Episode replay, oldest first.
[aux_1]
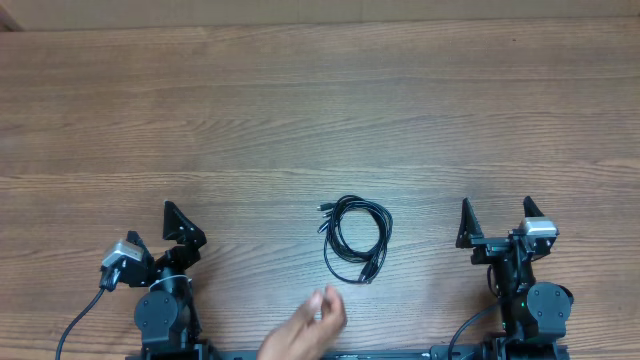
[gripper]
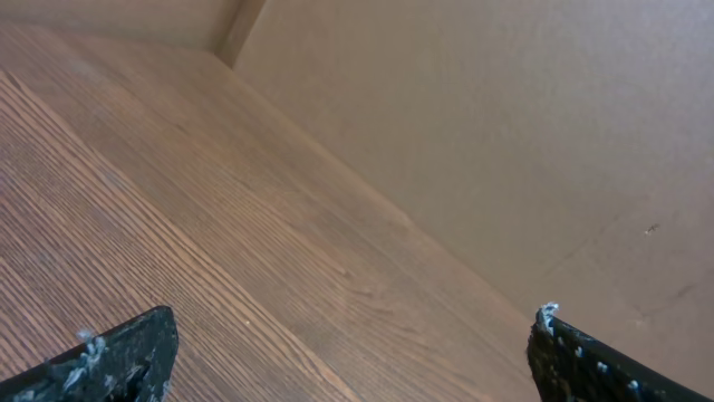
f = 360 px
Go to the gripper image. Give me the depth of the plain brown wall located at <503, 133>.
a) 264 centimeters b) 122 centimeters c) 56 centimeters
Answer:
c) 56 centimeters
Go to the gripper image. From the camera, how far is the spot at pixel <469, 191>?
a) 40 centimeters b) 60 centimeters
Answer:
b) 60 centimeters
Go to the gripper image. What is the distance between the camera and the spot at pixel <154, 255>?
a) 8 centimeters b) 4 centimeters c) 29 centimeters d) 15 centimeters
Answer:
c) 29 centimeters
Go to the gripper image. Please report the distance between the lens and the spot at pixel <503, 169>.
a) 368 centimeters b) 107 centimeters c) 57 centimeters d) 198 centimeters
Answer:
c) 57 centimeters
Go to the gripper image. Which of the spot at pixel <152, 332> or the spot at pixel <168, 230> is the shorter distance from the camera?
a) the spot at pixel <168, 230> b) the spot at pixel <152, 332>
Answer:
b) the spot at pixel <152, 332>
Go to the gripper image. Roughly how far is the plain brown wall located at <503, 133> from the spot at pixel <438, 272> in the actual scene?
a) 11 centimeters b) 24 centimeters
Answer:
b) 24 centimeters
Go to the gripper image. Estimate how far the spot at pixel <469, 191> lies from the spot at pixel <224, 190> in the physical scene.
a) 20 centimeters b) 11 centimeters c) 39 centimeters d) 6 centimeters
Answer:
c) 39 centimeters
